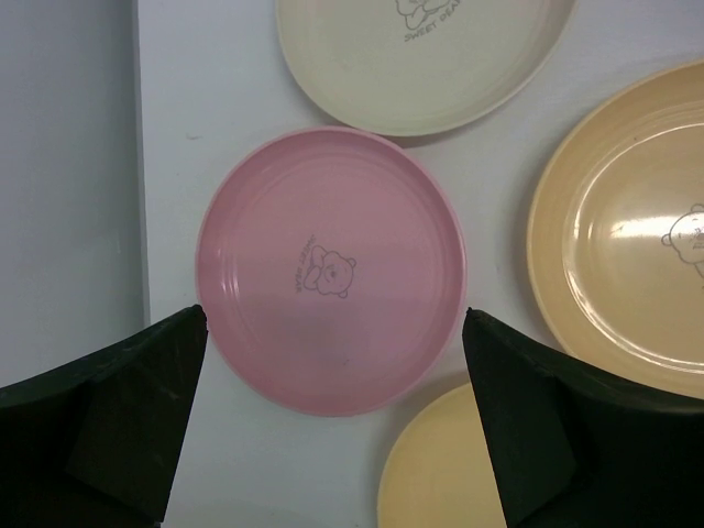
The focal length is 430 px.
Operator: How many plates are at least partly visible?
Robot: Four plates
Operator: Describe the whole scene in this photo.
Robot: Several round plates in pink, cream and yellowish tones lie on a white surface, and some carry a small line drawing of a bear. Two dark gripper fingers reach in from the bottom corners, on either side of the pink plate. A plain grey area runs down the left side.
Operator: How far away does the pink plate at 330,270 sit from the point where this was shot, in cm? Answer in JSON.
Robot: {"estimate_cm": 31.4}
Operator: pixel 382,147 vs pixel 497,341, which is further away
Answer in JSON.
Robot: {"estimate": "pixel 382,147"}
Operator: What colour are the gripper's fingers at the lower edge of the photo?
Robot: The gripper's fingers are black.
